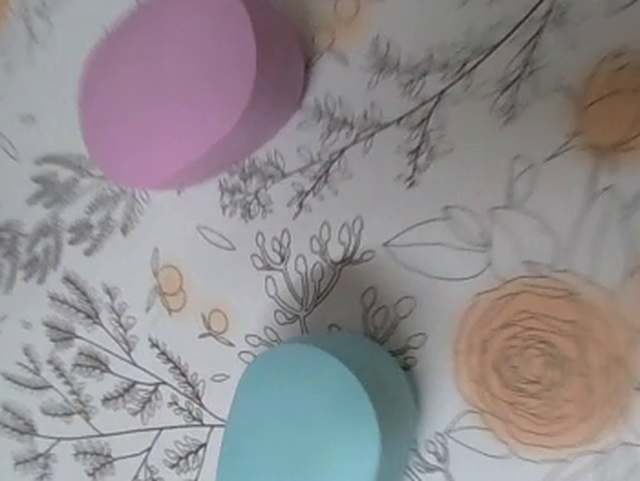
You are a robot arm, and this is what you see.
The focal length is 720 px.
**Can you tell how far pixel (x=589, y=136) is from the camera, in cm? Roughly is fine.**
14 cm.

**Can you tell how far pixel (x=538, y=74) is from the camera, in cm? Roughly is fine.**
15 cm.

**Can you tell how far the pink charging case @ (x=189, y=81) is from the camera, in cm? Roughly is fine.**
16 cm.

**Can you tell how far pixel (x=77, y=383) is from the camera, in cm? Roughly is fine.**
23 cm.

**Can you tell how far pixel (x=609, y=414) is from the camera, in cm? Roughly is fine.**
14 cm.

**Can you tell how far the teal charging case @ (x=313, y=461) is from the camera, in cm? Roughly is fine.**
15 cm.

